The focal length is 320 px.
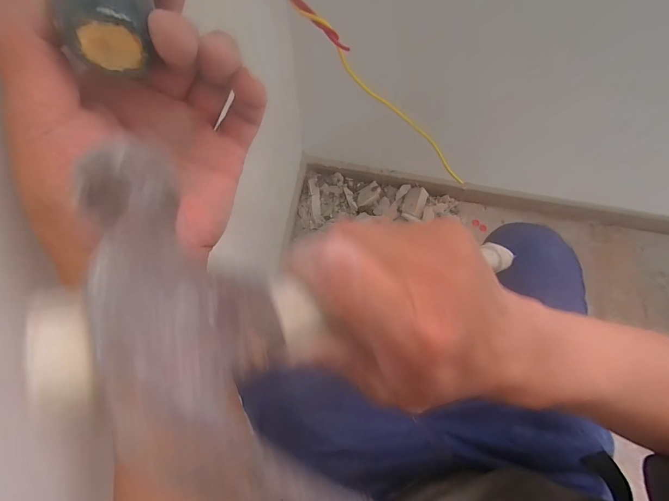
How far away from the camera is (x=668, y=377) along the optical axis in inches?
7.27

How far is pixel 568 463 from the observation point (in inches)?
14.05

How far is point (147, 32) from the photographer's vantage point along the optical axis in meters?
0.117

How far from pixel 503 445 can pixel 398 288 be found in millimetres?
386

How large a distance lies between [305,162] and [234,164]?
2.264 ft

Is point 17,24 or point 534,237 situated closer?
point 17,24

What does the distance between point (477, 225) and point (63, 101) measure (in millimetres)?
920

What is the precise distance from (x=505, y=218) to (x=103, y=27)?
37.64 inches

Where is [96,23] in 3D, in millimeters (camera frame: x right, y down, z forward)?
(-81, -78, 109)

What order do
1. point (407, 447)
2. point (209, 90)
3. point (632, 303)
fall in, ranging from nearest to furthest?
point (209, 90) < point (407, 447) < point (632, 303)

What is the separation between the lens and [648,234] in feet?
2.730

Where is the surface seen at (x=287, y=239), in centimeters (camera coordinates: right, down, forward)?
(-12.1, -2.8, 81.2)

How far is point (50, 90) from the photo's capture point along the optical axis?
4.58 inches

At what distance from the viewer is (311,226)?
2.699 feet

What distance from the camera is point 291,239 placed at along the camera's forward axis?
0.813 meters

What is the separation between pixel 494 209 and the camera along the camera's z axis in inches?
34.76

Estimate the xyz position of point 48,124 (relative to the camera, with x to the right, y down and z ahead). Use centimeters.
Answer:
(-10.4, -4.6, 11.5)

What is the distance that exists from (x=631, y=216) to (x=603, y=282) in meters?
0.185

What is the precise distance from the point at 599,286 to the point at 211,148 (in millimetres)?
980

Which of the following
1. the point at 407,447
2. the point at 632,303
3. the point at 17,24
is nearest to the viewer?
the point at 17,24

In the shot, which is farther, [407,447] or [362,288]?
[407,447]

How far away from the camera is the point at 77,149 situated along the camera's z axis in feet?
0.391

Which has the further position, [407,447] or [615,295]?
[615,295]
